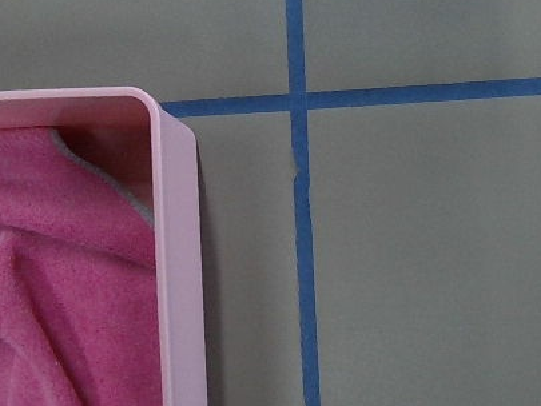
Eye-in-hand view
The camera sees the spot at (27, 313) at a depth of 366 millimeters.
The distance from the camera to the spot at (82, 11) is 385 millimeters.
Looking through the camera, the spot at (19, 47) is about 392 millimeters away.
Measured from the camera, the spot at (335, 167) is 373 millimeters away.
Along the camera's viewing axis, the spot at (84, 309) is 389 millimeters out.
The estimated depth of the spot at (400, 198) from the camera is 369 millimeters.
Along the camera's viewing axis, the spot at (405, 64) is 364 millimeters out.
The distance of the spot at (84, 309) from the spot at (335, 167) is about 178 millimeters.
